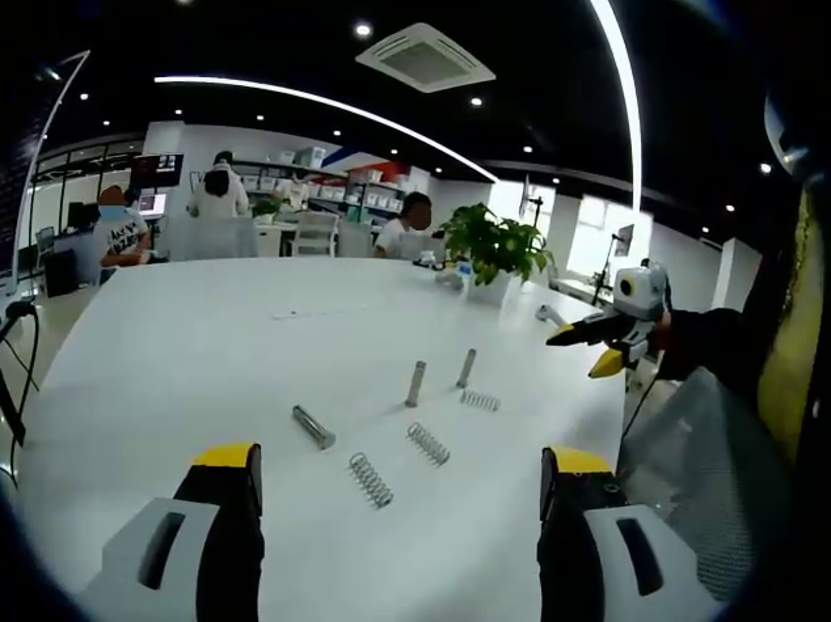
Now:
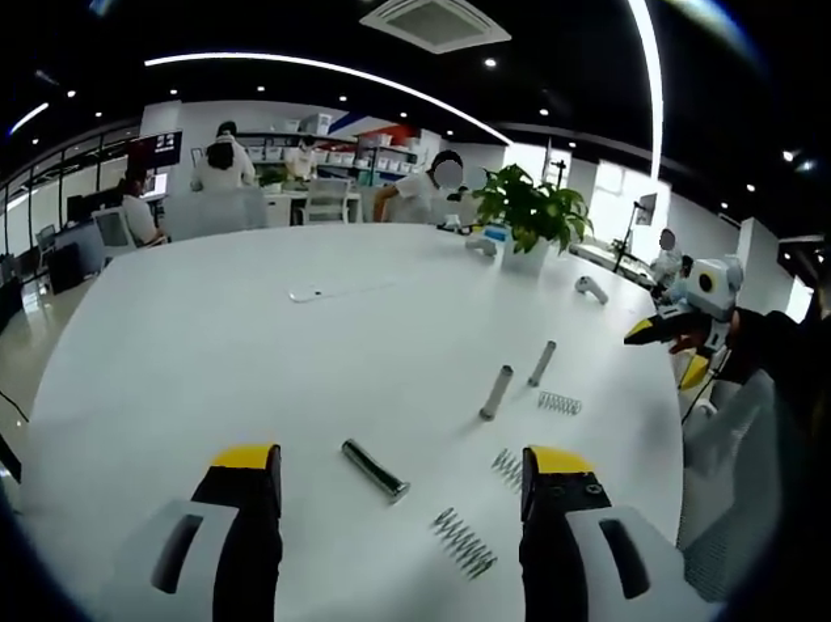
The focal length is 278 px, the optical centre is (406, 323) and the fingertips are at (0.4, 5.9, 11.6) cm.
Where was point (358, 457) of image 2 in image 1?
[303, 417]
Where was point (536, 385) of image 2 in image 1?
[463, 387]
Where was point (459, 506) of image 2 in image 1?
[369, 455]
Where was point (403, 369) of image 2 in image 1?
[352, 371]
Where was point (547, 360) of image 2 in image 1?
[470, 365]
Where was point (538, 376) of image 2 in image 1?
[464, 379]
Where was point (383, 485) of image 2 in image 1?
[317, 436]
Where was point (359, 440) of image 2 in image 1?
[307, 410]
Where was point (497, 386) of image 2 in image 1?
[414, 380]
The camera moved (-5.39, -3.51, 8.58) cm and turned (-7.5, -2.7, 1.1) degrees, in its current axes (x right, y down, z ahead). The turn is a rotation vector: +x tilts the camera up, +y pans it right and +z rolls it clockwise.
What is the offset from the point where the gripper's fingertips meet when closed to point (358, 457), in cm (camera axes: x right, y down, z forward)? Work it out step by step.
Same point in image 1: (303, 417)
Lens distortion: small
Without the rotation = (303, 417) rotated by (7.5, 2.7, -1.1) degrees = (322, 379)
Disparity in y = 379 - 457 = -78 px
Pixels from centre = 379 - 323 = 56 px
Depth = (focal length × move down - pixels from centre × move ahead) / disparity = (278 × (-3.51) - 56 × 8.58) / (-78) = (-975.78 - 480.48) / (-78) = -1456.26 / (-78) = 18.7 cm
Right of the camera ≈ -3.5 cm
Down from the camera ≈ 10.0 cm
From the fingertips = (right, down, depth) - fingertips = (-3.5, 10.0, 18.7) - (0.4, 5.9, 11.6) = (-3.9, 4.1, 7.1) cm
Between the fingers? no
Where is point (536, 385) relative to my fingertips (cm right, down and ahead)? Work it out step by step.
Same point in image 1: (463, 387)
Lens distortion: too large to triangulate
Estimated depth ≈ 30.4 cm
Right of the camera ≈ 15.8 cm
Down from the camera ≈ 7.6 cm
From the fingertips = (right, down, depth) - fingertips = (15.8, 7.6, 30.4) - (0.4, 5.9, 11.6) = (15.4, 1.7, 18.8) cm
Between the fingers? no
